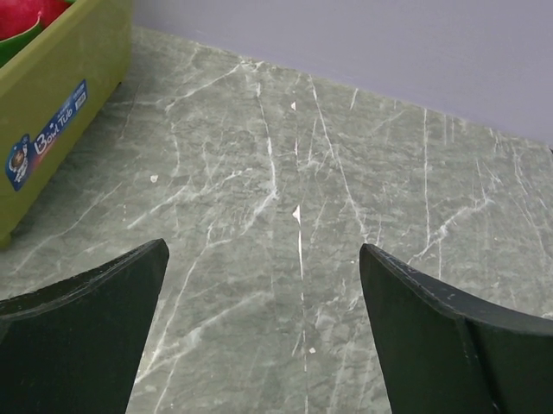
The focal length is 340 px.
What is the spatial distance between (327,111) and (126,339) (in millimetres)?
503

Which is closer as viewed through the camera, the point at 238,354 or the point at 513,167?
the point at 238,354

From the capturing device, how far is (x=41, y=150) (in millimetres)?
283

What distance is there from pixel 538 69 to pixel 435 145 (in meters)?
0.21

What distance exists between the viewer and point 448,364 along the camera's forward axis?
0.07m

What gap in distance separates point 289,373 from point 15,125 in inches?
12.21

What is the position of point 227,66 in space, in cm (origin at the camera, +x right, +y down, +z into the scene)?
(-7.5, -22.3, 52.8)

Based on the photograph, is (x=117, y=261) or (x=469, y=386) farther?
(x=117, y=261)

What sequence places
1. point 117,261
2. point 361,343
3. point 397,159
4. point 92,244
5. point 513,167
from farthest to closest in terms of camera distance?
point 513,167
point 397,159
point 361,343
point 92,244
point 117,261

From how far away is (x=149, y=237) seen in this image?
0.35 m

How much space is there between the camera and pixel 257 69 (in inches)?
21.57

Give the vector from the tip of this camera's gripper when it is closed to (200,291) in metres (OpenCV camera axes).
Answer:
(-0.070, 0.067, 0.194)

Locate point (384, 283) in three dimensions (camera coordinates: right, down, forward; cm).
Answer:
(3.8, 2.6, 11.7)

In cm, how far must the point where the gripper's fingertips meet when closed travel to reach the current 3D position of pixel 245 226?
25.0

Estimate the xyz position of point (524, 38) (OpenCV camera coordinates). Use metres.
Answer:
(0.394, -0.270, 0.529)

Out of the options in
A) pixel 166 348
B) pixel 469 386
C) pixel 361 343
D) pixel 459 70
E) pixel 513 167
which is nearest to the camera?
pixel 469 386

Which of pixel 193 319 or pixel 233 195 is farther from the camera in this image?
pixel 233 195

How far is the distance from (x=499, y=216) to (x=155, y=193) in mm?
540

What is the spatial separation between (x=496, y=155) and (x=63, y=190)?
0.72 metres

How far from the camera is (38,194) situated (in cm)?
34.0

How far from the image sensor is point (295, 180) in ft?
1.50

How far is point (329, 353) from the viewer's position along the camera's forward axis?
1.160 ft

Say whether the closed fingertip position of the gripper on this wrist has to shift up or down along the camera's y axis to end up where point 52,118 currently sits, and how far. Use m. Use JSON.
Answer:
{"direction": "up", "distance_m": 0.094}

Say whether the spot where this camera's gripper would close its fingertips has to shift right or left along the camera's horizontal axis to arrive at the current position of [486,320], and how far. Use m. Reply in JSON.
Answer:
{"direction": "right", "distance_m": 0.049}

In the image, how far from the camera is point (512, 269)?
0.50 metres

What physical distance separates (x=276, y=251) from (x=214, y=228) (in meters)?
0.08

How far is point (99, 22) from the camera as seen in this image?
0.958 ft
